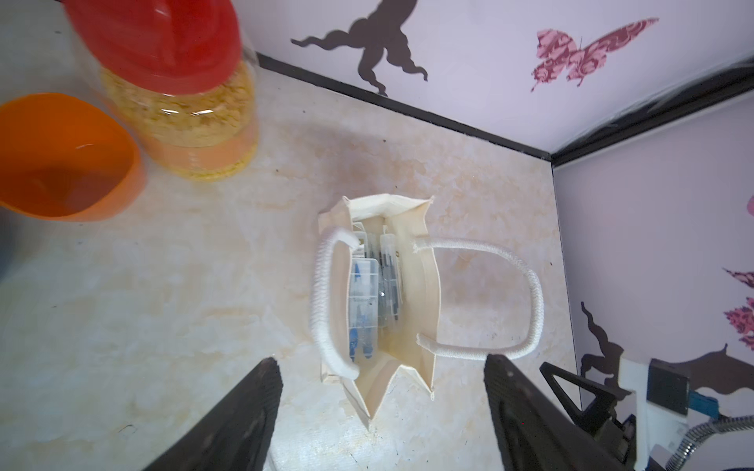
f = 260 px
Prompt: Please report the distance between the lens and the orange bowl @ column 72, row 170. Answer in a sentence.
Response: Its depth is about 0.308 meters.

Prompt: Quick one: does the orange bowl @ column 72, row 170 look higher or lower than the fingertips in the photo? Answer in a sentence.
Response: The orange bowl @ column 72, row 170 is higher in the photo.

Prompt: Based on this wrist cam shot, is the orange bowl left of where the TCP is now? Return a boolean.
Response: True

